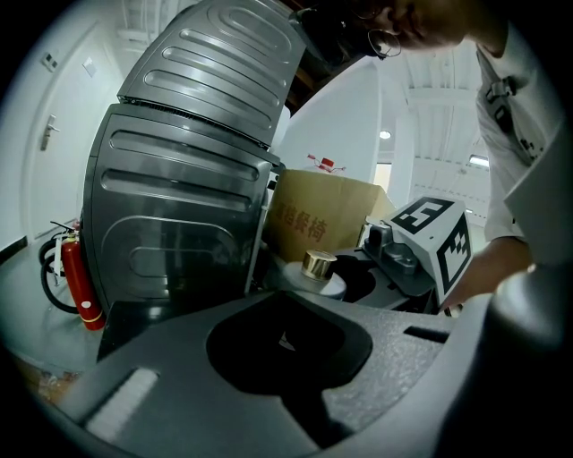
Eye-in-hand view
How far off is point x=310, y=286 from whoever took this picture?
0.11 m
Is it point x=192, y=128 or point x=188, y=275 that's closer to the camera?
point x=192, y=128
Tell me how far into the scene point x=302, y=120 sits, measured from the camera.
1.49 m
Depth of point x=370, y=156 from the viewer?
0.89 m
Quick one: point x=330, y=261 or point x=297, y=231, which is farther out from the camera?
point x=297, y=231
